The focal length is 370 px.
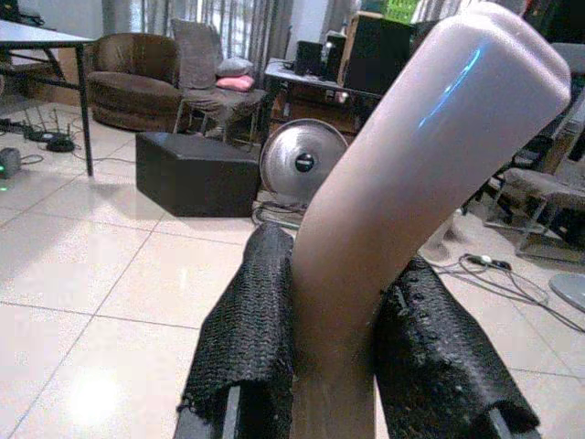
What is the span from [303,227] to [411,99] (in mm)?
33

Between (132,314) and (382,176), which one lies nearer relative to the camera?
(382,176)

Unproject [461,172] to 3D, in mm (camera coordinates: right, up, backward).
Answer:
(28, 7, -62)

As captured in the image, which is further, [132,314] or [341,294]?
[132,314]

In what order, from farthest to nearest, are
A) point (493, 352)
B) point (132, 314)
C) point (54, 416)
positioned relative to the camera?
point (132, 314), point (54, 416), point (493, 352)

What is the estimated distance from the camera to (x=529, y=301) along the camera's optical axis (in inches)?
60.96

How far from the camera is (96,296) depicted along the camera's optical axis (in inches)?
44.40

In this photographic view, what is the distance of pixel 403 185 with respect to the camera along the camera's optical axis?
2.45 inches

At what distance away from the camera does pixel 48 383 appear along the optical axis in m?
0.87

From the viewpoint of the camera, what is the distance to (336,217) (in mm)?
68

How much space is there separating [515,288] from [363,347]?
1.84 metres

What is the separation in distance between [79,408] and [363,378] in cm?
98.6

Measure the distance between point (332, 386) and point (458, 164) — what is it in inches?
2.01

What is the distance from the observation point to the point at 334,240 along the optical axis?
0.219 feet

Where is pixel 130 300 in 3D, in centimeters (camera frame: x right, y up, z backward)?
(-50.6, -25.8, -114.2)

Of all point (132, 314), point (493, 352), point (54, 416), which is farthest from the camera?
point (132, 314)

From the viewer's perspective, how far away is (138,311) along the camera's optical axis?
1.11m

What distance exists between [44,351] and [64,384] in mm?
122

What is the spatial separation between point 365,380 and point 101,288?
4.147 ft

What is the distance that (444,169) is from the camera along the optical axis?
6.1cm

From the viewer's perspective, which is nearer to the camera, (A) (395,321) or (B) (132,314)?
(A) (395,321)

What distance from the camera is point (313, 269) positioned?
70mm

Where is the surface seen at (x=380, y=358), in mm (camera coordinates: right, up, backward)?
(16, -27, -70)
